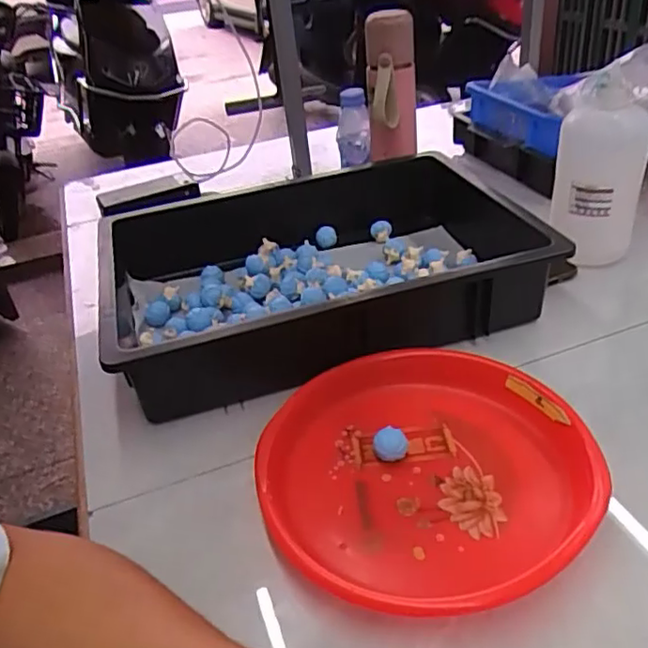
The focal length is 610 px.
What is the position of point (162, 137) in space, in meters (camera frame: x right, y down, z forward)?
(-0.638, -0.738, 2.434)

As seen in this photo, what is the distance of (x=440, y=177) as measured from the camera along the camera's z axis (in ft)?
2.54

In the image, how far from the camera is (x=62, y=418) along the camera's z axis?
1692 mm

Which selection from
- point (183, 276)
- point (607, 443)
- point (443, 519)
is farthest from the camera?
point (183, 276)

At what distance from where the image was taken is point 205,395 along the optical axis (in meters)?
0.56

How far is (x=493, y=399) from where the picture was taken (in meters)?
0.54

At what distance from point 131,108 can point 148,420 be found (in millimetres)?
2106

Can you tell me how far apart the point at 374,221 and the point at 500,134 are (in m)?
0.30

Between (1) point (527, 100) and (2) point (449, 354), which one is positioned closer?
(2) point (449, 354)

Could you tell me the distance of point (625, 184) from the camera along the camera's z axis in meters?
0.65

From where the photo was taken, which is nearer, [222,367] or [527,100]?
[222,367]

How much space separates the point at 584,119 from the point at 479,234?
0.19 metres

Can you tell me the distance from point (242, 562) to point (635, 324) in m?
0.45

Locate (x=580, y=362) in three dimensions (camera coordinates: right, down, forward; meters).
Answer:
(0.247, 0.037, 0.592)

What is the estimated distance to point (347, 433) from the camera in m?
0.53

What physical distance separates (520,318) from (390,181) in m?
0.27

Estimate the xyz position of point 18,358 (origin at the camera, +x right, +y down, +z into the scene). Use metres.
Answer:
(-0.966, 0.108, 1.943)

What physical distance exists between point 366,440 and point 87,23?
7.769 ft

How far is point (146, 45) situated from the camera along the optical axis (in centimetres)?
245.7

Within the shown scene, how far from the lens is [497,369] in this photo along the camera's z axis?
1.786ft

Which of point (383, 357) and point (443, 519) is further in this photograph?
point (383, 357)

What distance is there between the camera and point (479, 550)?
428mm

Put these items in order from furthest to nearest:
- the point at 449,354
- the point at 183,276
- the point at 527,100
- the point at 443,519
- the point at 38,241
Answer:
the point at 38,241 > the point at 527,100 > the point at 183,276 > the point at 449,354 > the point at 443,519
